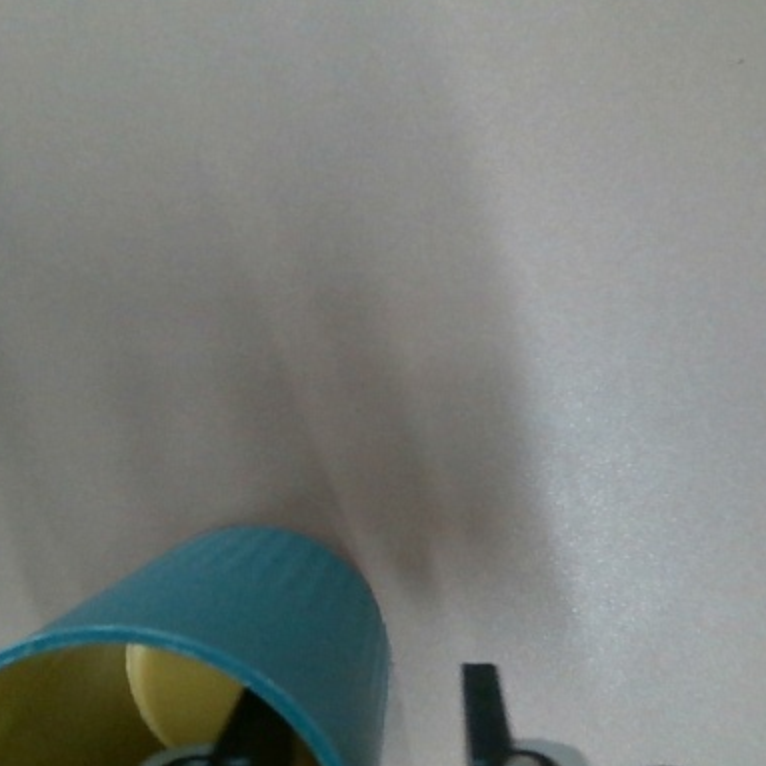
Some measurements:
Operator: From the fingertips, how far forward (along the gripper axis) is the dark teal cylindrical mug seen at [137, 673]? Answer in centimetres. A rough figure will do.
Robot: 4 centimetres
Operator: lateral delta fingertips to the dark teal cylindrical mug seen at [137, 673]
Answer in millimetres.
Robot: left: 67 millimetres
